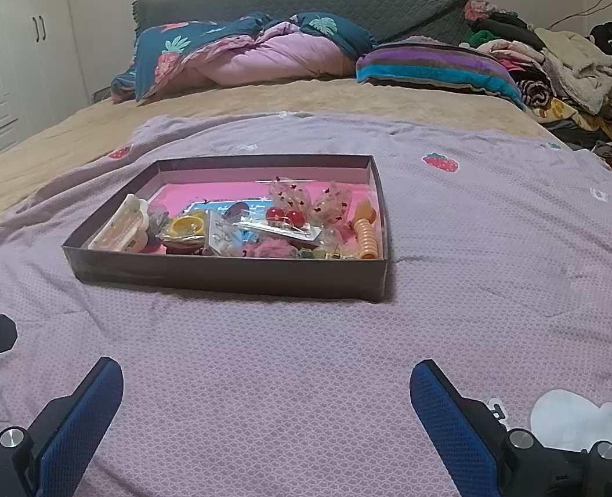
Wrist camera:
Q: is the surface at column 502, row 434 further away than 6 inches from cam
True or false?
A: false
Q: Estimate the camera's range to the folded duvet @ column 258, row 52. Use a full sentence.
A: Along the camera's viewing axis, the folded duvet @ column 258, row 52 is 48.8 inches out.
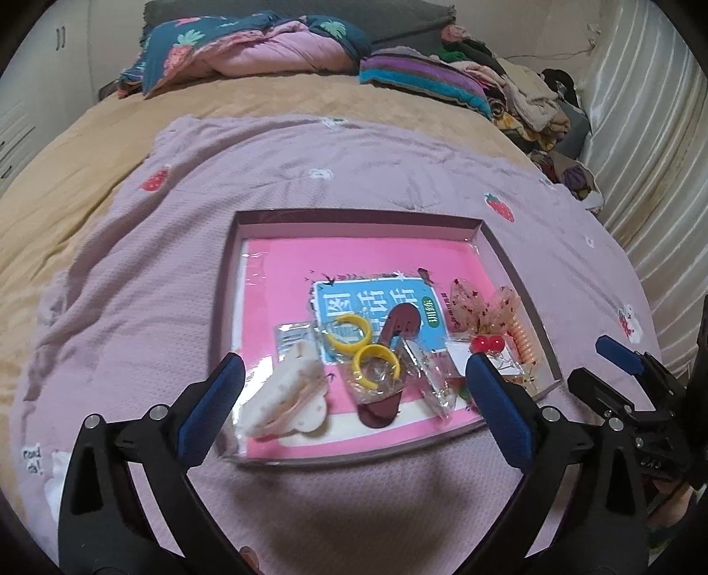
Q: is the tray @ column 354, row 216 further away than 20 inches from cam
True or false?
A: false
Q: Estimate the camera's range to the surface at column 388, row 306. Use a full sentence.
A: Along the camera's viewing axis, the surface at column 388, row 306 is 10.0 inches out.
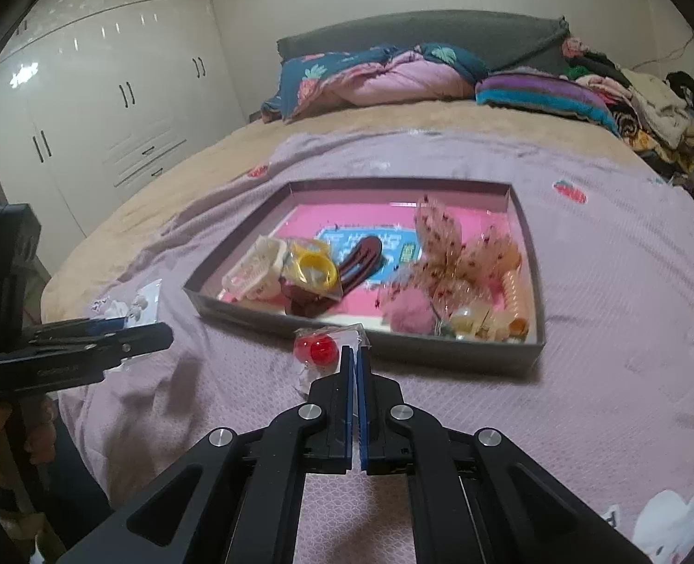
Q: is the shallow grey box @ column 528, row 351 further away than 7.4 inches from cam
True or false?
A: false
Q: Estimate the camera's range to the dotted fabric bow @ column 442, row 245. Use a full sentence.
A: Along the camera's viewing axis, the dotted fabric bow @ column 442, row 245 is 8.3 inches out.
